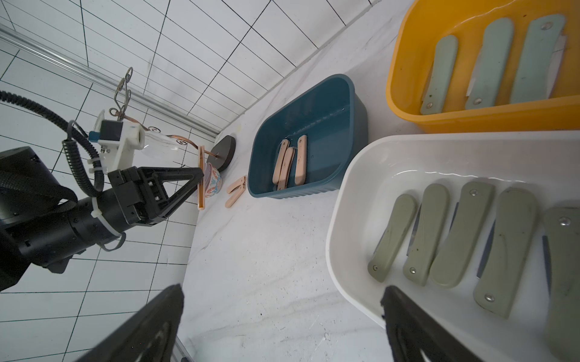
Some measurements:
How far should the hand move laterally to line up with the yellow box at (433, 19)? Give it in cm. Right by 18.0 cm.
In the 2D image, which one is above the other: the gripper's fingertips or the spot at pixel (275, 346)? The gripper's fingertips.
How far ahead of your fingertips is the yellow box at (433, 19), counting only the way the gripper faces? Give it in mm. Approx. 236 mm.
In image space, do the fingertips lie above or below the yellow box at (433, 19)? Below.
